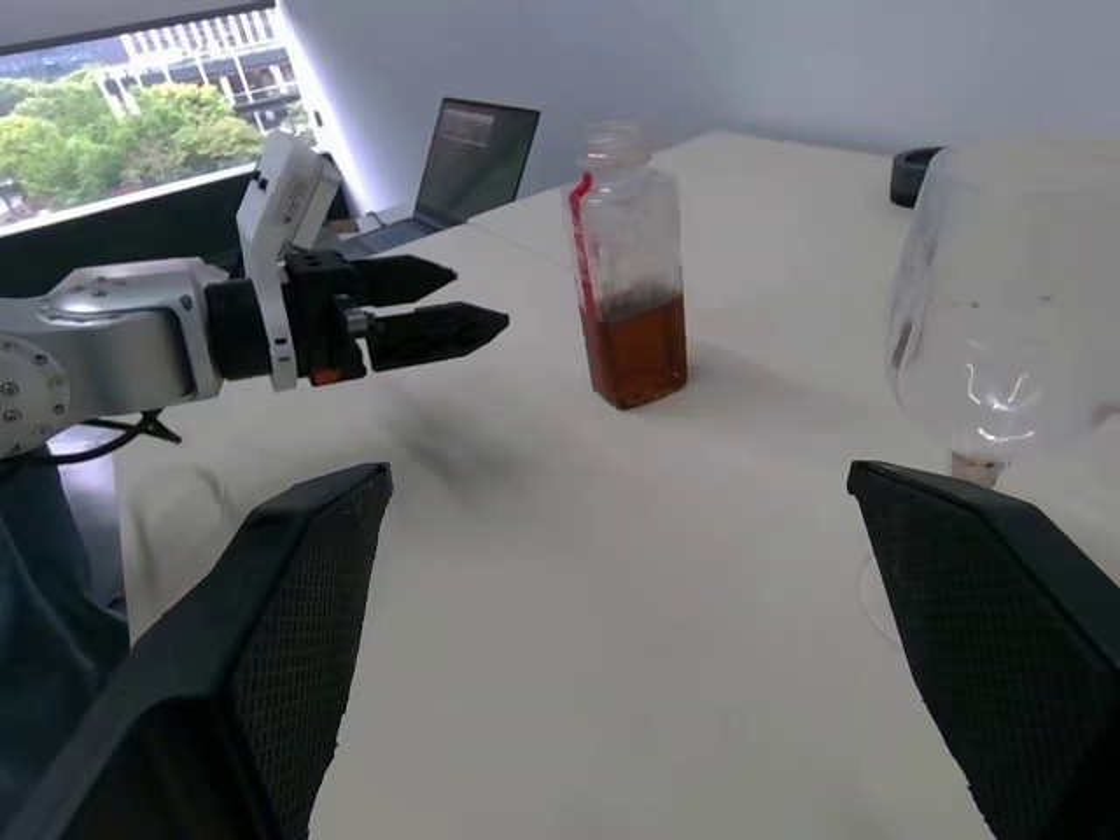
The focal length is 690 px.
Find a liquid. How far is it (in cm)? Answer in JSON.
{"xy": [636, 350], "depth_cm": 39.2}
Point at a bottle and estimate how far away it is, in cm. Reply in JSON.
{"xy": [623, 209], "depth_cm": 34.7}
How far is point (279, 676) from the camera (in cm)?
6.4
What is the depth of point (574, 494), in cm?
37.4
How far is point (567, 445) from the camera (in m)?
0.410
